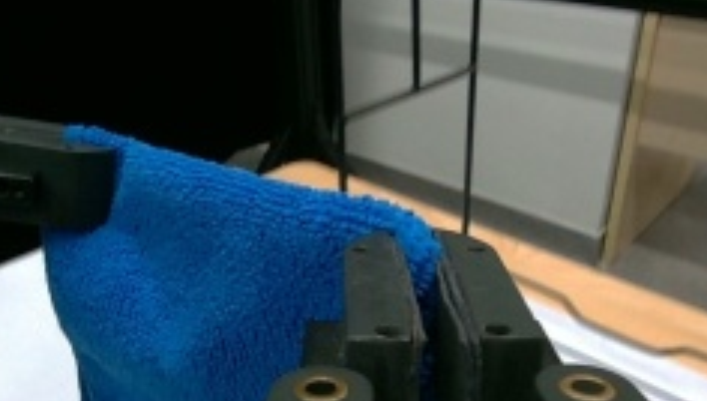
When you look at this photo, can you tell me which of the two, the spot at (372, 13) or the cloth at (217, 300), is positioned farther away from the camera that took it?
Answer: the spot at (372, 13)
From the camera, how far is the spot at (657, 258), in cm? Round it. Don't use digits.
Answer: one hundred sixty-one centimetres
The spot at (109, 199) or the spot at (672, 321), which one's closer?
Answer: the spot at (109, 199)
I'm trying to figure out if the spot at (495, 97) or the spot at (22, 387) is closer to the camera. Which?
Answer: the spot at (22, 387)
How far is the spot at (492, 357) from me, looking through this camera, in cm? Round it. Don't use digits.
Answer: seven centimetres
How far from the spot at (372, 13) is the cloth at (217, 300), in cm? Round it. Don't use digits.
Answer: one hundred seventy-two centimetres
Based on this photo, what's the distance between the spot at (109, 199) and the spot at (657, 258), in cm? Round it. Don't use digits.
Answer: one hundred sixty-five centimetres
